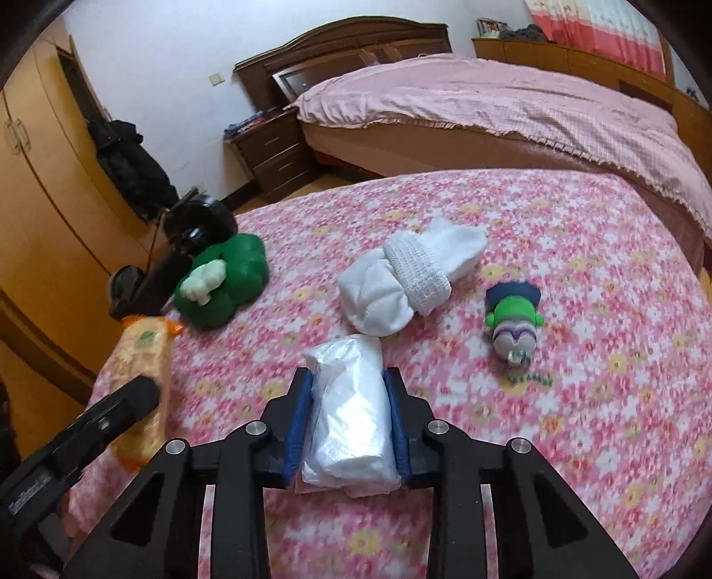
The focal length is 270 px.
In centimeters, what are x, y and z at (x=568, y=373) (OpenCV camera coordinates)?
(10.0, 3.1, 9.3)

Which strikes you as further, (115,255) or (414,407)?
(115,255)

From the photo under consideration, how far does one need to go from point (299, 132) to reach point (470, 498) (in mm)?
1759

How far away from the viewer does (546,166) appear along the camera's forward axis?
45.9 cm

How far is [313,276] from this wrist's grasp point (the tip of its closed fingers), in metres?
0.085

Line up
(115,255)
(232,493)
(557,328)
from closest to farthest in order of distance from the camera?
(232,493), (557,328), (115,255)

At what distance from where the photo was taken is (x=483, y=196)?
0.621 ft

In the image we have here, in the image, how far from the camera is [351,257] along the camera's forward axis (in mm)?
186

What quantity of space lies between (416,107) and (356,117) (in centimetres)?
33.9

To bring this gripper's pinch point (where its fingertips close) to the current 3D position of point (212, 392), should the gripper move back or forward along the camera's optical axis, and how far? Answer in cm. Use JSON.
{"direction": "forward", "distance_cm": 2.2}

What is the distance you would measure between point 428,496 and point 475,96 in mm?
993

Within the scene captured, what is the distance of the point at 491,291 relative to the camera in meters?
0.127

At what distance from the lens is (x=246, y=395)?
5.58 inches

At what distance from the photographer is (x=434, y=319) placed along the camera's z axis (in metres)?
0.136

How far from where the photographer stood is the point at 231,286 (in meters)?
0.182

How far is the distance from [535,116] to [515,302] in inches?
28.27

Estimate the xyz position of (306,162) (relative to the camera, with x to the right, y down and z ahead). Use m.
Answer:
(-0.269, -0.885, 1.536)

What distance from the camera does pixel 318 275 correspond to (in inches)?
7.40

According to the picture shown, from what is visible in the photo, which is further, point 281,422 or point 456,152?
point 456,152

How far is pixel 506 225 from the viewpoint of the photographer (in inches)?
6.38

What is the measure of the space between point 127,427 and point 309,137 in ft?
5.453

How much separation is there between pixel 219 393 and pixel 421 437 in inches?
4.98

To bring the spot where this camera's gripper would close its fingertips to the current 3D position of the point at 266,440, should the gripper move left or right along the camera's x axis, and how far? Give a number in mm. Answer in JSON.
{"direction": "left", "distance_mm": 26}

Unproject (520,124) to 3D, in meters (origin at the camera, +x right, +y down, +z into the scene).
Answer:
(0.436, -0.459, 0.486)

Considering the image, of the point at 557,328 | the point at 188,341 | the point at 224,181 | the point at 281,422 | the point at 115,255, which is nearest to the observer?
the point at 281,422

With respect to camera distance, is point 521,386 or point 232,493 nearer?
point 232,493

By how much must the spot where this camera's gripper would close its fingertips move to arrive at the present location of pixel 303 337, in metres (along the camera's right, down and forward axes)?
(-0.028, -0.018, 0.026)
